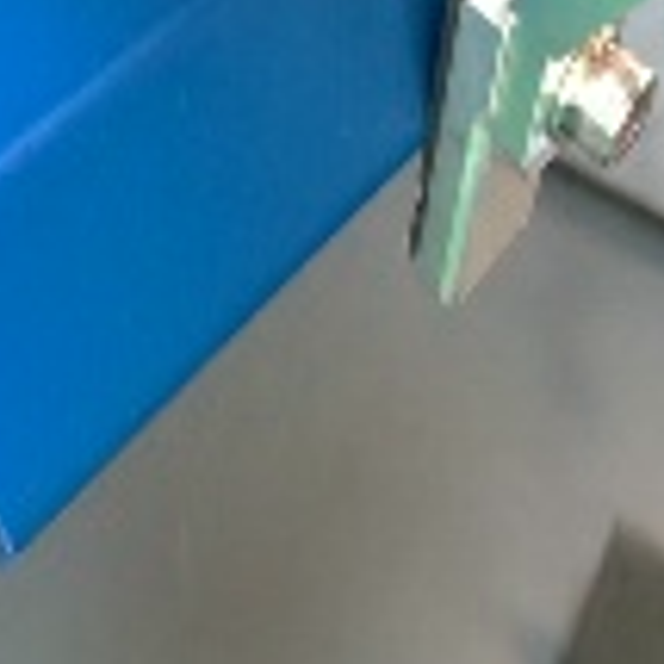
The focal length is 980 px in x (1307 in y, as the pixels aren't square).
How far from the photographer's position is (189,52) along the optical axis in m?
0.107

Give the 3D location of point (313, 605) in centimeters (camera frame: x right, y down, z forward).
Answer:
(-0.6, 6.4, 30.7)

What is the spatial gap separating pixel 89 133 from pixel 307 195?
0.119 feet

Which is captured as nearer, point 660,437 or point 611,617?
point 611,617

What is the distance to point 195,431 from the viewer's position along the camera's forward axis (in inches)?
12.90

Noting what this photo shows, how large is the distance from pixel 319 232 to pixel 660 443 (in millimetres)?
244

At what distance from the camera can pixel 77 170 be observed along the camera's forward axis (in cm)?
10.1

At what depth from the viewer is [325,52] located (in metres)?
0.123

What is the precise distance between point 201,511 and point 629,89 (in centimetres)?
22.0

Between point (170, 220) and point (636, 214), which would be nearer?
point (170, 220)

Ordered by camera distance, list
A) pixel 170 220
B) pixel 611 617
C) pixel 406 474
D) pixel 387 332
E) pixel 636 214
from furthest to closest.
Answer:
pixel 636 214
pixel 387 332
pixel 406 474
pixel 611 617
pixel 170 220

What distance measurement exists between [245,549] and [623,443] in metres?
0.134

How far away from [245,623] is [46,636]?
0.199ft

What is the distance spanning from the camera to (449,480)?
33.1 cm

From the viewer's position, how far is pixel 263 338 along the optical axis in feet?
1.138

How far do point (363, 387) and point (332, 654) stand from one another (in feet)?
0.241

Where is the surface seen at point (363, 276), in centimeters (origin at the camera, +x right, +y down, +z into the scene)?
(1.1, -1.6, 36.3)

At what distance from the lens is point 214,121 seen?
114mm

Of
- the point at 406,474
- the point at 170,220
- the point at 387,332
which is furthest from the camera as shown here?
the point at 387,332

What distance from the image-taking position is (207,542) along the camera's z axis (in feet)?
1.022

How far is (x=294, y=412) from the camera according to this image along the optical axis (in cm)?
33.5

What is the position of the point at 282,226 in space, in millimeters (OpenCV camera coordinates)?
(-7, -10, 128)

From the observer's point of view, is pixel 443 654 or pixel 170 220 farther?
pixel 443 654
